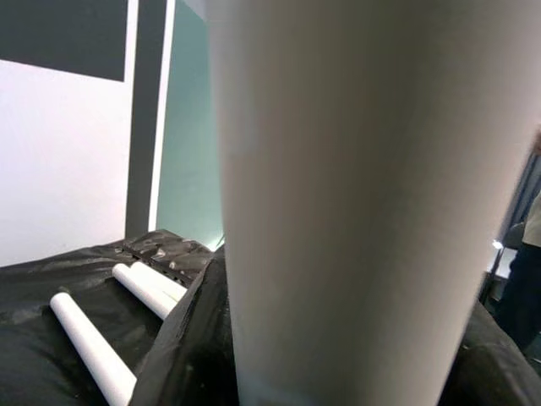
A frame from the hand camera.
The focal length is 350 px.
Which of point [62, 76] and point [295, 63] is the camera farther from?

Point [62, 76].

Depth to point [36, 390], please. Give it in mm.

350 mm.

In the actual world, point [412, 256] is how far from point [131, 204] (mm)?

827 mm.

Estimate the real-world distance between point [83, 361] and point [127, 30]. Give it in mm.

596 mm.

